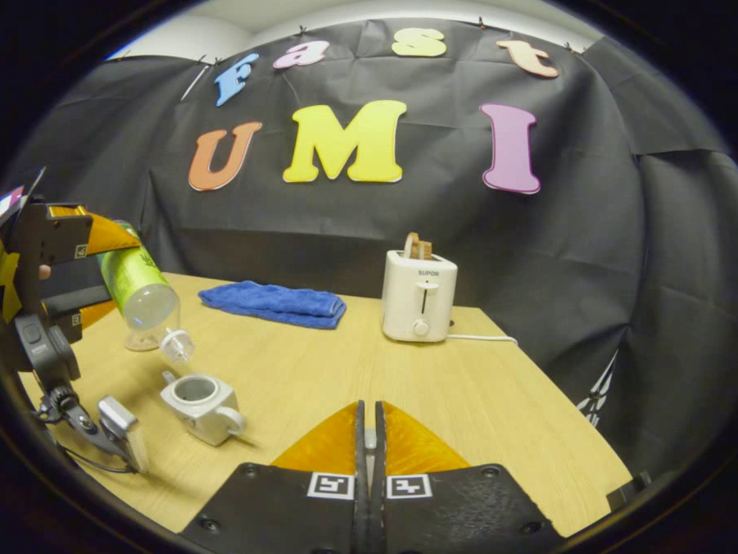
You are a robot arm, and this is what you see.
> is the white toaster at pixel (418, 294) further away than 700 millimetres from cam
Nope.
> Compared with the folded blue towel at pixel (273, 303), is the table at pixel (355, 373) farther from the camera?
Nope.
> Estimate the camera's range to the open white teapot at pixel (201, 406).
162 millimetres.
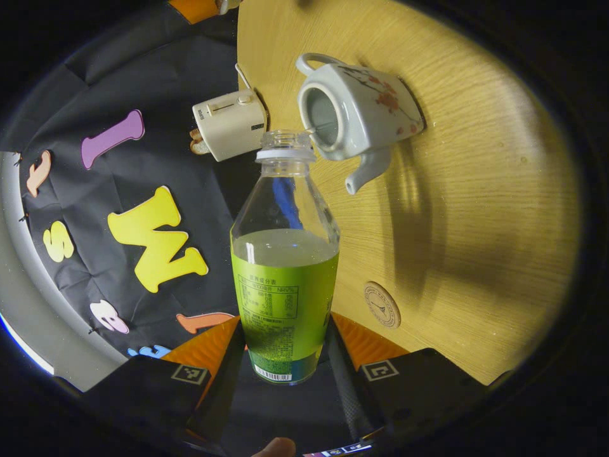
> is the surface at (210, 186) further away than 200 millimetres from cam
Yep.
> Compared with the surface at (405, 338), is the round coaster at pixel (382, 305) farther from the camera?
Yep.
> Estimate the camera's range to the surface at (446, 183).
129 millimetres.
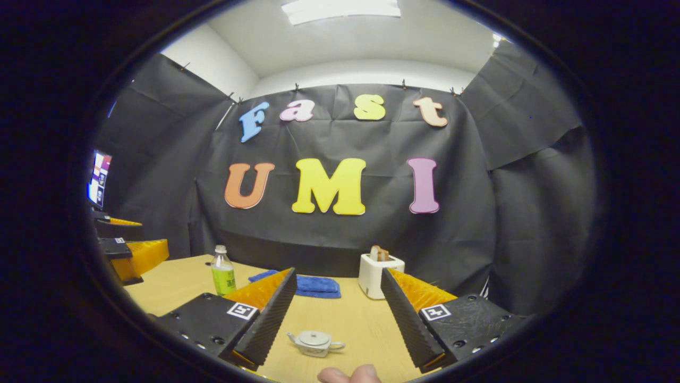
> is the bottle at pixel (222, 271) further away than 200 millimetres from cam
Yep.
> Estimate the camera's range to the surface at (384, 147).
833 millimetres.
